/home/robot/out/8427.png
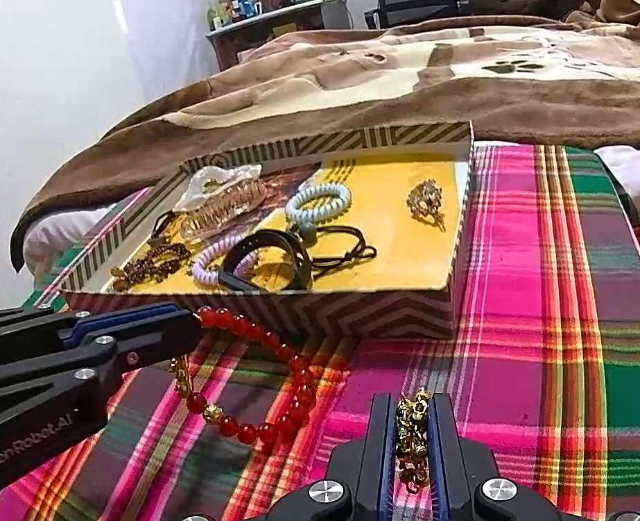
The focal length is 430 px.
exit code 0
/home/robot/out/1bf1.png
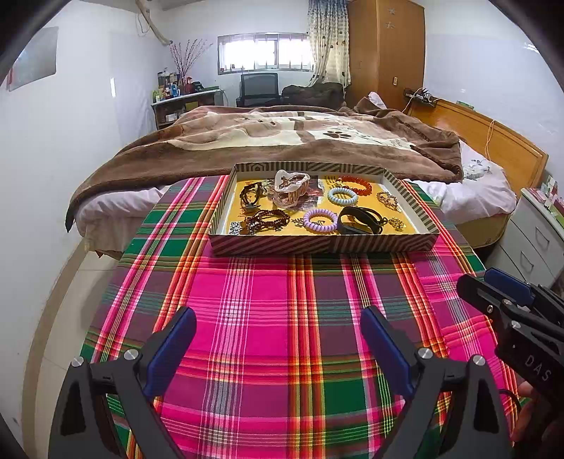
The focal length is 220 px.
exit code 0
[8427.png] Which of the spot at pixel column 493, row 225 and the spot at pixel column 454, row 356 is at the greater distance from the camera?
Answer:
spot at pixel column 493, row 225
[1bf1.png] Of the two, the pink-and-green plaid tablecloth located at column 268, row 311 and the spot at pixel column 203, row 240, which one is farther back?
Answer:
spot at pixel column 203, row 240
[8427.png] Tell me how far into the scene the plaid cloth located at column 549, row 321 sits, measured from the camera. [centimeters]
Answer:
19.7
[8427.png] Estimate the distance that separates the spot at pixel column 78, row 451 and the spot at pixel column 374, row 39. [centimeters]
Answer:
163.3
